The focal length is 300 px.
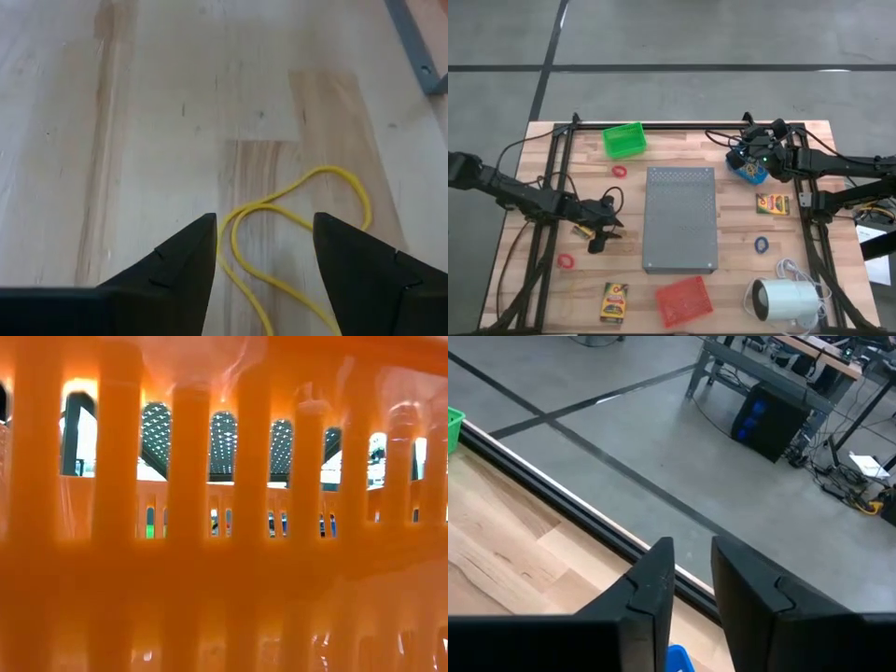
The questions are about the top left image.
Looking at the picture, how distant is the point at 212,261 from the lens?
0.092 m

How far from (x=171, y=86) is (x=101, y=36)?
53 millimetres

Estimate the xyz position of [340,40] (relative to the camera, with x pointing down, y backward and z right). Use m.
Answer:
(-0.084, -0.195, 0.076)

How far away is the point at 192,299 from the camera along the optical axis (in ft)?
0.229

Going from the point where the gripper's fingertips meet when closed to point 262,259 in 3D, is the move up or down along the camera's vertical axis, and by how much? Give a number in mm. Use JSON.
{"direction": "down", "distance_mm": 19}

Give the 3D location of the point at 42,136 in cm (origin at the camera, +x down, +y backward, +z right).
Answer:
(-1.5, -14.5, -8.5)

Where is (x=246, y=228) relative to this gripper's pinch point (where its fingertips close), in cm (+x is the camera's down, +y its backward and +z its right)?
(0.7, -2.6, -0.6)

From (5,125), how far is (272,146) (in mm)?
128

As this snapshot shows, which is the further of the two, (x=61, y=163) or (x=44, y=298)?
(x=61, y=163)

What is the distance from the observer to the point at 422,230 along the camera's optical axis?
0.142 metres

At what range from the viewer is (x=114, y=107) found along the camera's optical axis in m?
0.156

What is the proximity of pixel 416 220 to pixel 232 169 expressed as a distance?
0.095 metres

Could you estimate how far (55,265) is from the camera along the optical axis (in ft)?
0.399

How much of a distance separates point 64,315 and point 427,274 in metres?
0.067

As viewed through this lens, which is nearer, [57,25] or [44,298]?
[44,298]

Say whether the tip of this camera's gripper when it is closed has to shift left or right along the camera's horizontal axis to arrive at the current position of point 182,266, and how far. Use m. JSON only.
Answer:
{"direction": "left", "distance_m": 0.025}

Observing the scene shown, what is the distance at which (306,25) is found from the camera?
0.648ft

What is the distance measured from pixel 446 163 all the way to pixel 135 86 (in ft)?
0.576

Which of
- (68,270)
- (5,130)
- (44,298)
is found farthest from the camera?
(5,130)

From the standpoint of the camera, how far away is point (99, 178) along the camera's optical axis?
139 mm

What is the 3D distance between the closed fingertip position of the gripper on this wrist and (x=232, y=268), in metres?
0.032

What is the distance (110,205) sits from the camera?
13.4 cm

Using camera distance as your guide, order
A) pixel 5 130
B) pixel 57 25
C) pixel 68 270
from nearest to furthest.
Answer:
1. pixel 68 270
2. pixel 5 130
3. pixel 57 25

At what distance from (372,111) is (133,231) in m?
0.145

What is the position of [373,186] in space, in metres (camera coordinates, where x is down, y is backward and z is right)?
(0.009, -0.150, 0.077)

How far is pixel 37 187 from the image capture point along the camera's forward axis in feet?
0.441

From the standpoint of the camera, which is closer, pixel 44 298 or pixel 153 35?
pixel 44 298
